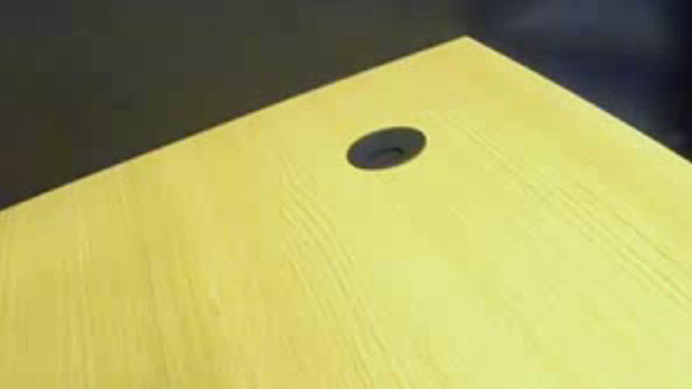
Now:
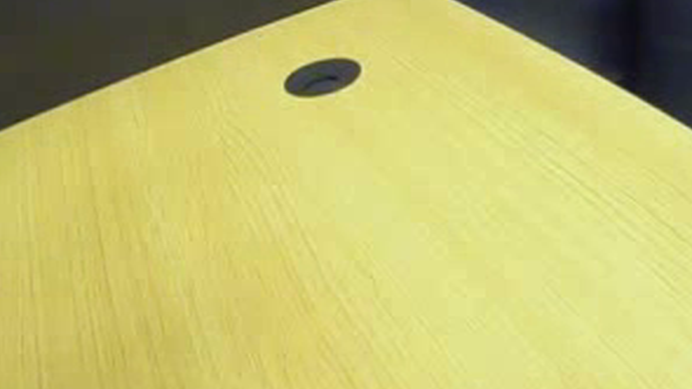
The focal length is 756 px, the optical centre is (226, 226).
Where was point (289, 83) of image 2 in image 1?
[351, 153]
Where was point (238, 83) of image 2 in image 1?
[297, 151]
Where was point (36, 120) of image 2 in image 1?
[87, 179]
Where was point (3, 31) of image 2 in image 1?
[55, 88]
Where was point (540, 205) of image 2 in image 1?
[613, 298]
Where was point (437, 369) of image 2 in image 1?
out of view
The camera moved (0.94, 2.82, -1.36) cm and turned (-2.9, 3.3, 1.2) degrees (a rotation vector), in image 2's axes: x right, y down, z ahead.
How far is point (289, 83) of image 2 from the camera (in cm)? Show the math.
In image 1: (351, 153)
Lens distortion: too large to triangulate
Depth ≈ 49.8 cm
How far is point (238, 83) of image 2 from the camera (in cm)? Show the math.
In image 1: (297, 151)
Lens distortion: too large to triangulate
Depth ≈ 52.4 cm
